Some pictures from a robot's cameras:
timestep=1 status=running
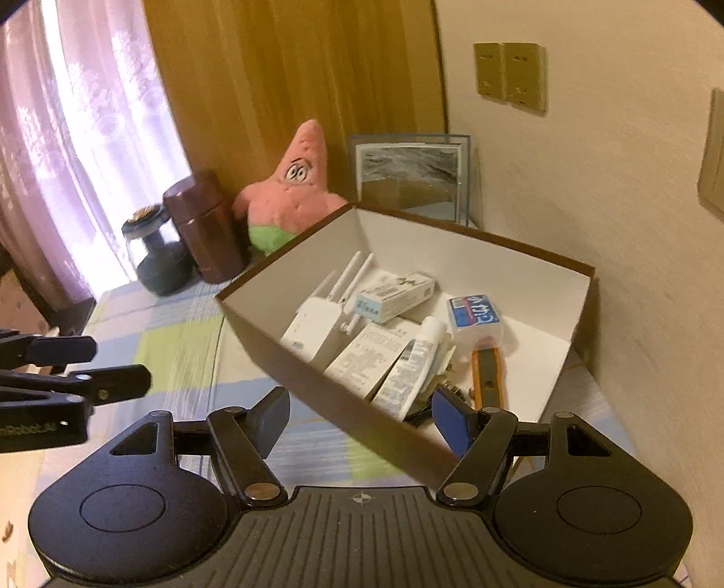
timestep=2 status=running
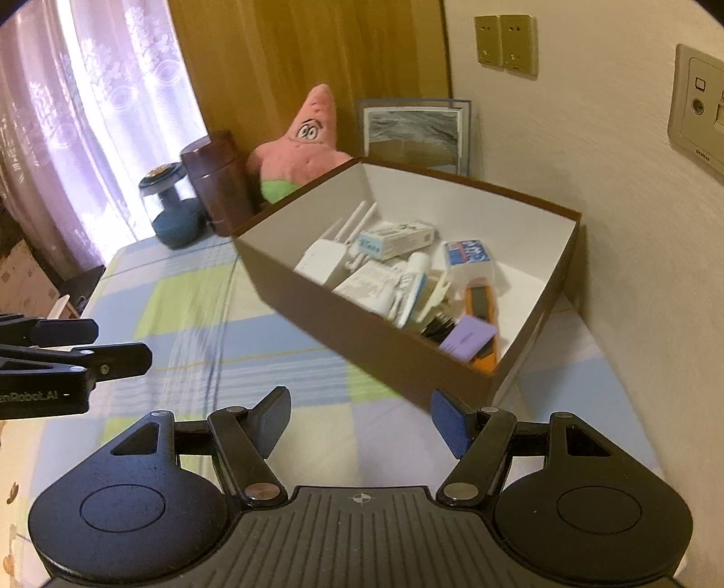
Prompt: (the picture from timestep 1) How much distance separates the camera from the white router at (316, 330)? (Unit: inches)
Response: Estimated at 15.5 inches.

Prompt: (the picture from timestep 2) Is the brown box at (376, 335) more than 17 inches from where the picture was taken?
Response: no

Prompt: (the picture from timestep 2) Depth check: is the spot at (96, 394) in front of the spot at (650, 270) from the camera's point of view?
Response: no

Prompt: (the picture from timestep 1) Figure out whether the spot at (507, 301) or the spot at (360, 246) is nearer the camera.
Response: The nearer one is the spot at (507, 301).

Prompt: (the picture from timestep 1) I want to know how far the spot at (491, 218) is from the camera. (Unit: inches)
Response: 20.7 inches or so.

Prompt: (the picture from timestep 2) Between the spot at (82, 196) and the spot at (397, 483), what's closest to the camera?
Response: That's the spot at (397, 483).

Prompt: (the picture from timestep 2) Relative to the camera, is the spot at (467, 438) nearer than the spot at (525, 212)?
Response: yes

